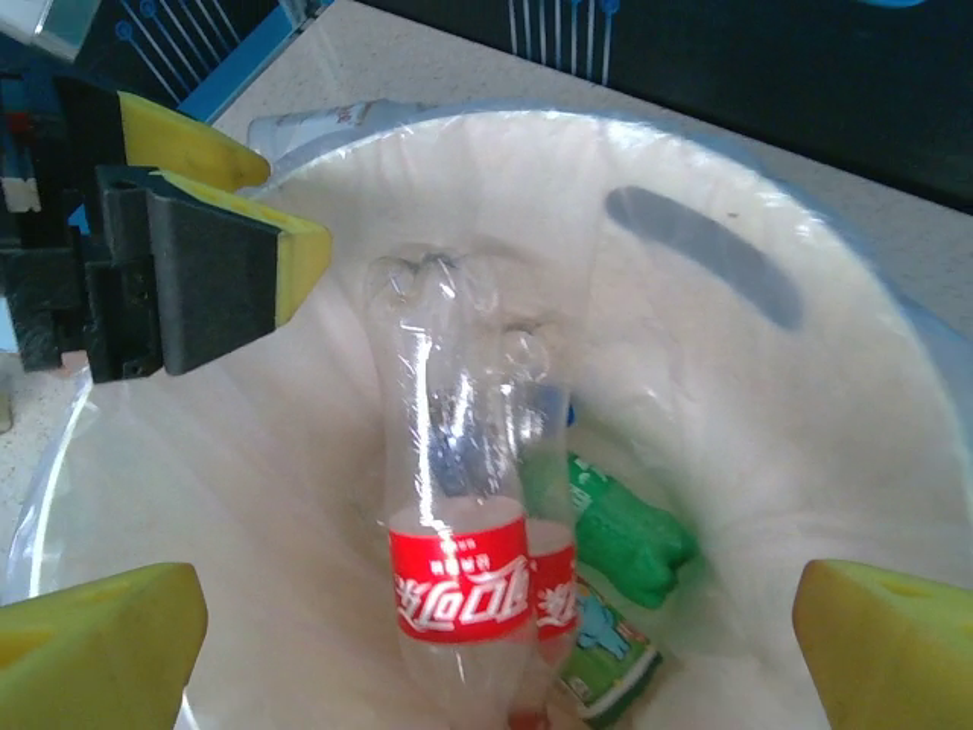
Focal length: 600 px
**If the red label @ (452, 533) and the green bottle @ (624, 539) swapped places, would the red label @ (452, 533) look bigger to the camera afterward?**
No

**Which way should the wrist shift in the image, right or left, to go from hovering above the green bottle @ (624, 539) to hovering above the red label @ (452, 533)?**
Left

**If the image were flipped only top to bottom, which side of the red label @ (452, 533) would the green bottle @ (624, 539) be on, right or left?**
Right

